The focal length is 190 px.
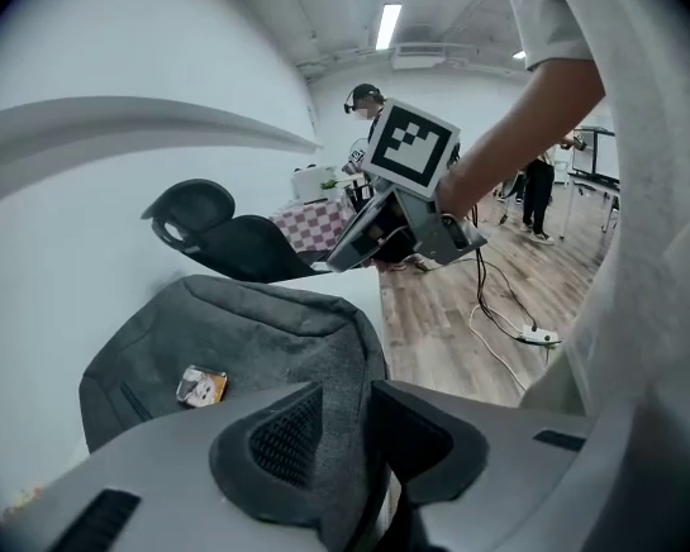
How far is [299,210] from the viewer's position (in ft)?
4.868

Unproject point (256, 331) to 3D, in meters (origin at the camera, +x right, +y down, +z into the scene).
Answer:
(-0.106, 0.064, 0.210)

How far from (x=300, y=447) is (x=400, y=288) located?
1.507m

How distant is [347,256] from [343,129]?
15.860 feet

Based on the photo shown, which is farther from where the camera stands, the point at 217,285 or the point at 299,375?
the point at 217,285

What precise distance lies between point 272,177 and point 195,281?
1.773m

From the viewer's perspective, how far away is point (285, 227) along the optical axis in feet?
5.145

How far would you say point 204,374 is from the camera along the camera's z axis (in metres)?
0.173

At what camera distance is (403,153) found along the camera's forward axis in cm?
13.1

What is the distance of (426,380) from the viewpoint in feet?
2.664

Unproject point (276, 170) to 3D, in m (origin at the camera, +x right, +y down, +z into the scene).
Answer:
(-0.714, -1.112, 1.825)

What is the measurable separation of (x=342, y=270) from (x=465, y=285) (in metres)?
1.428

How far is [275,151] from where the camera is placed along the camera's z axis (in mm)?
1842

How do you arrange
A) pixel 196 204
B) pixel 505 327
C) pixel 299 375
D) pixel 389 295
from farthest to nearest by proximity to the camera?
pixel 389 295 > pixel 505 327 > pixel 196 204 > pixel 299 375

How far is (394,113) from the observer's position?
0.120m

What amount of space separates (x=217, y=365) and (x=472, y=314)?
130.9 centimetres

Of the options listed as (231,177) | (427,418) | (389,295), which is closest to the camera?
(427,418)

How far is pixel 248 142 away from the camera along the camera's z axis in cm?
135.0

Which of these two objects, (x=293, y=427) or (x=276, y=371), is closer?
(x=293, y=427)

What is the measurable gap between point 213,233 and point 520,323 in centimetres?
151.5

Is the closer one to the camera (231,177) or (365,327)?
(365,327)

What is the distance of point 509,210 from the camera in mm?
2385

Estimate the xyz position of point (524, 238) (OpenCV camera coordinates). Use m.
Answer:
(1.996, -0.451, 1.645)
